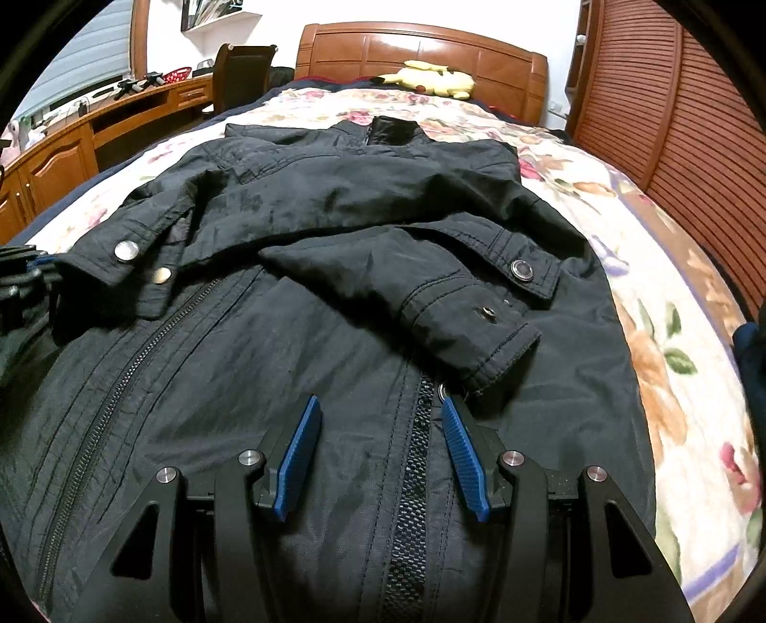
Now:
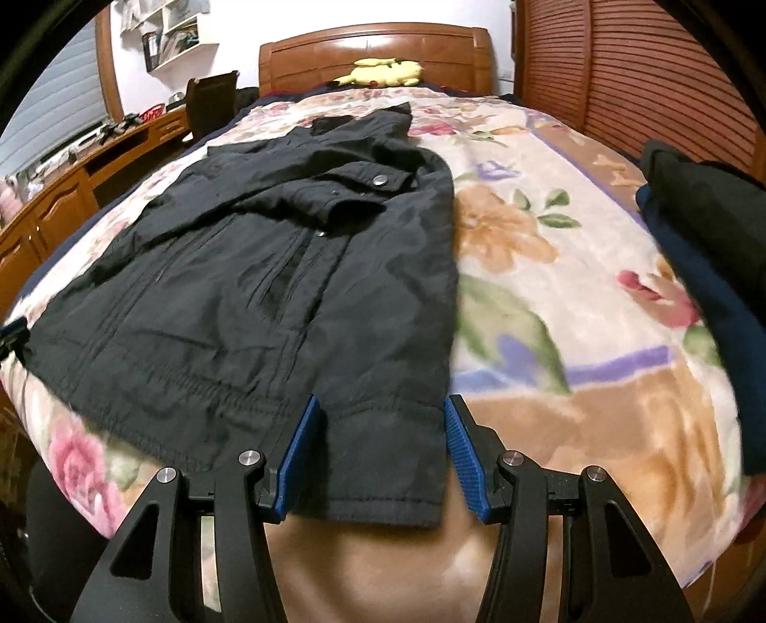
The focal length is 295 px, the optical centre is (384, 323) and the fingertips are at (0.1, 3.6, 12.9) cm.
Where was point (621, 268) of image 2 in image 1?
[724, 440]
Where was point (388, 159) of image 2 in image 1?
[528, 224]
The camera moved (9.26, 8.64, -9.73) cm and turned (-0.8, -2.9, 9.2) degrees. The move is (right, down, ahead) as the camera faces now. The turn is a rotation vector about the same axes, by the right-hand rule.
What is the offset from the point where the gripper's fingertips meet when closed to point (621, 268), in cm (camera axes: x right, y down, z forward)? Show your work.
Same point in image 1: (724, 440)
Lens distortion: too large to triangulate
Estimated depth: about 16.4 cm
Right of the camera: about 17.6 cm
Down from the camera: about -4.1 cm
Offset = (right, down, depth) - fingertips = (17.6, -4.1, 16.4) - (0.1, 3.6, 12.9) = (17.5, -7.7, 3.5) cm
Between the fingers? no
